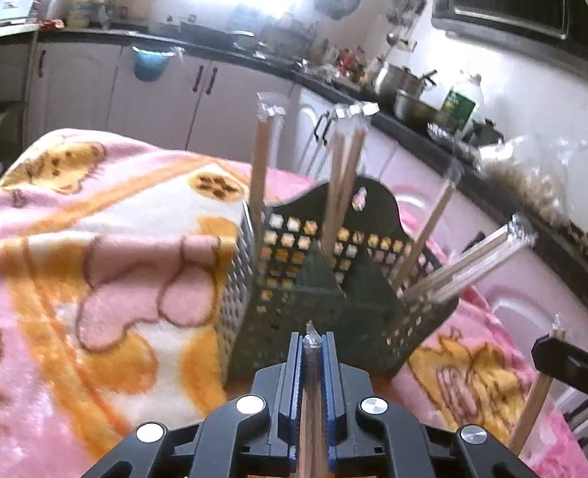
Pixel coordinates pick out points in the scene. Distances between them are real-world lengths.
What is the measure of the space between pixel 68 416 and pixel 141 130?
1404mm

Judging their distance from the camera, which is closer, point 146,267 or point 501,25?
point 146,267

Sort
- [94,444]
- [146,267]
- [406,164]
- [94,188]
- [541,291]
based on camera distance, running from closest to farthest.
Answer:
[94,444] → [146,267] → [94,188] → [541,291] → [406,164]

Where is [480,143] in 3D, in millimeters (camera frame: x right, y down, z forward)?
(659, -356, 976)

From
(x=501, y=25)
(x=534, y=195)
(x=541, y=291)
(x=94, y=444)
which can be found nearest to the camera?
(x=94, y=444)

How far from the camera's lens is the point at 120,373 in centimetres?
19.9

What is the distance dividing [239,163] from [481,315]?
51.6 cm

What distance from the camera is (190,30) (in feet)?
4.111

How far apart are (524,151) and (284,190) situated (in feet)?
1.800

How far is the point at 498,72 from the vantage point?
3.390 feet

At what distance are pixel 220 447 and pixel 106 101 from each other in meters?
1.500

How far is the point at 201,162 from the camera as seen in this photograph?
1.811ft

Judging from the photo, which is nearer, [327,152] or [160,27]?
[327,152]

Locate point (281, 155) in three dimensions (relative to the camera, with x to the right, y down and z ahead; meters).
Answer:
(-0.063, -0.392, 1.480)

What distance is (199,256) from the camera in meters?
0.325

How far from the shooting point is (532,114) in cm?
90.9

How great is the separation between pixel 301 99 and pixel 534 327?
1.272 meters

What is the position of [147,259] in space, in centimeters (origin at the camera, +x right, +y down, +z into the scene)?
(-14.6, 1.8, 29.6)

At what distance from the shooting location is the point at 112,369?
0.198 m

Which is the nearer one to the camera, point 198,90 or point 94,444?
point 94,444

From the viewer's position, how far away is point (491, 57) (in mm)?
1059

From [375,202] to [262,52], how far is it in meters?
1.553

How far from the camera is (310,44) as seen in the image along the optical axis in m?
1.721
